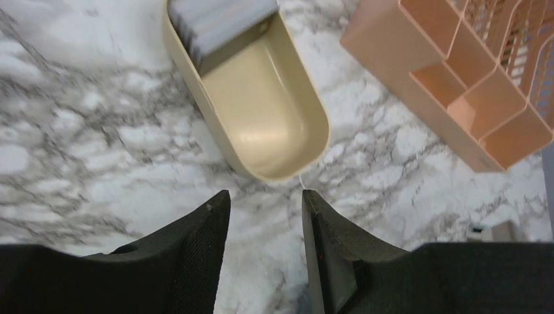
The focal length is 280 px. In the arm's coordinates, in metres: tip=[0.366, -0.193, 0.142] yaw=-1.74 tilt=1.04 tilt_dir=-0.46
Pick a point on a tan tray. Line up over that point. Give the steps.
Tan tray: at (255, 95)
Where the gripper would land: (208, 192)
Gap right in the image ≈ 0.043 m
Gap up in the image ≈ 0.098 m
Image right, in the arm's axes = (cos(yaw), sin(yaw)) = (cos(-1.74), sin(-1.74)) = (-0.168, -0.986)
Image up, in the arm's axes = (-sin(yaw), cos(yaw)) = (0.986, -0.168)
Move = gap right × image right + gap up × image up = 0.043 × (-0.168, -0.986) + 0.098 × (0.986, -0.168) = (0.089, -0.059) m
Target = tip + move = (0.366, -0.193) + (0.089, -0.059) = (0.455, -0.252) m
Distance to move = √(0.089² + (-0.059)²) = 0.107 m
Lined up before moving (within 0.02 m)? 0.107 ≥ 0.02, so no
